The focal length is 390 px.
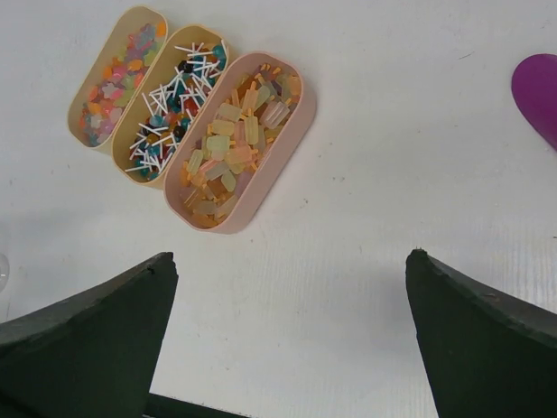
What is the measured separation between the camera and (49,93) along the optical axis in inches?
24.50

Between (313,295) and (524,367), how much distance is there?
0.306 m

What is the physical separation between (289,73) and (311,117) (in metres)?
0.049

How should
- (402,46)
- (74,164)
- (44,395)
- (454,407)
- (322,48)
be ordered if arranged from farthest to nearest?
(74,164)
(322,48)
(402,46)
(454,407)
(44,395)

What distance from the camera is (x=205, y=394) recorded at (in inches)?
15.99

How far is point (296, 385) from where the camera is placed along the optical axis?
365mm

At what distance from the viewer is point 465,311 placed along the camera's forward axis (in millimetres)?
96

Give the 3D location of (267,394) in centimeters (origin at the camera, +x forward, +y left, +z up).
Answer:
(37.6, 1.0, -18.0)

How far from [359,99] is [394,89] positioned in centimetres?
3.4

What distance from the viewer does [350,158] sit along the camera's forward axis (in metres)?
0.379

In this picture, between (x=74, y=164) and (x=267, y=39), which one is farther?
(x=74, y=164)

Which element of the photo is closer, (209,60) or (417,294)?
(417,294)

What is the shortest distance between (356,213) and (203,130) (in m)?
0.188

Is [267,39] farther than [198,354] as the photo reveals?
Yes

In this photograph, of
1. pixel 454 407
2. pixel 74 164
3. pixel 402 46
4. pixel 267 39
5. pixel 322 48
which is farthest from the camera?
pixel 74 164

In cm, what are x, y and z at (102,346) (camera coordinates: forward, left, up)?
(9.1, 4.1, -3.2)

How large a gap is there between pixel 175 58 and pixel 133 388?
439 millimetres

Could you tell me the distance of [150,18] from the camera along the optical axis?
50.9 centimetres

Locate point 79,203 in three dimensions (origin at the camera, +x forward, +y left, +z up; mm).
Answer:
(545, 273, 7)

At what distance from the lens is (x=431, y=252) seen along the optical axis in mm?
331

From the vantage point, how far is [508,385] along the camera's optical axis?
0.253ft

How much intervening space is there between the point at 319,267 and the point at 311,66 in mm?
214

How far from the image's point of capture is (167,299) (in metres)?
0.139
